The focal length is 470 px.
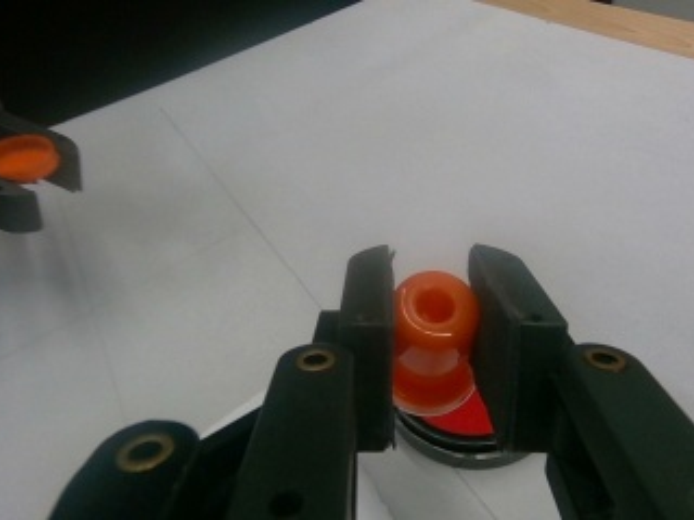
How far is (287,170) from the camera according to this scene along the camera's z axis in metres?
0.295

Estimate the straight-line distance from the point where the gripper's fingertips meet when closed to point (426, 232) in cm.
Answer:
12.3

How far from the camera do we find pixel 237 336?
0.212 m

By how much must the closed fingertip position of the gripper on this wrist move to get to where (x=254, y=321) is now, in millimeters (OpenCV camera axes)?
(-60, 19, 105)

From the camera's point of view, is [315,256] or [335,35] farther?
[335,35]

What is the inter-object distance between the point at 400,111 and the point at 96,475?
29.6 cm

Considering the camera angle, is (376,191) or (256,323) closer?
(256,323)

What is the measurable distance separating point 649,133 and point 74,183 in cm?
29.0

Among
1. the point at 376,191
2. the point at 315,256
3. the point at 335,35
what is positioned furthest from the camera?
the point at 335,35

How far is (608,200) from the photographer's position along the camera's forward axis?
8.56 inches

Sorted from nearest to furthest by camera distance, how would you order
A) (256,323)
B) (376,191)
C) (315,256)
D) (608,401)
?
1. (608,401)
2. (256,323)
3. (315,256)
4. (376,191)

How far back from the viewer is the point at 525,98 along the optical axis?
11.65 inches

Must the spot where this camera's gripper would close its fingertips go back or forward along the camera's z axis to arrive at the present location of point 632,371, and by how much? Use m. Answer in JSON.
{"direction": "back", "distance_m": 0.046}

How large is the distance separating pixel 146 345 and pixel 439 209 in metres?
0.154

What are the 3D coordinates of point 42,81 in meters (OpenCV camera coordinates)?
(-0.261, -0.154, 0.427)

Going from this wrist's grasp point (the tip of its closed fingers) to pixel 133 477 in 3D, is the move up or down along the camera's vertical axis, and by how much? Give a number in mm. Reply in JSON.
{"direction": "down", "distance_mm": 16}

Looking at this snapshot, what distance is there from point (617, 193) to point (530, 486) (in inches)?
5.89

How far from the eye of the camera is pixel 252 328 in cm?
21.4

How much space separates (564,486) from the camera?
0.220 ft

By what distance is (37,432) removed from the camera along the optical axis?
20.1 centimetres

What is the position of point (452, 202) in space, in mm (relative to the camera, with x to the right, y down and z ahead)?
(55, -30, 242)

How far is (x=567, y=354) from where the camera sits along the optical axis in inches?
2.78

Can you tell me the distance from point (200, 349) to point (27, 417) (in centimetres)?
7.4

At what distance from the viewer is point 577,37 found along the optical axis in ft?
1.114

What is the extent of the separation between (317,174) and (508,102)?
5.20 inches

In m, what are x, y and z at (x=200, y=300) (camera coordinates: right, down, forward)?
(-0.070, 0.019, 0.234)
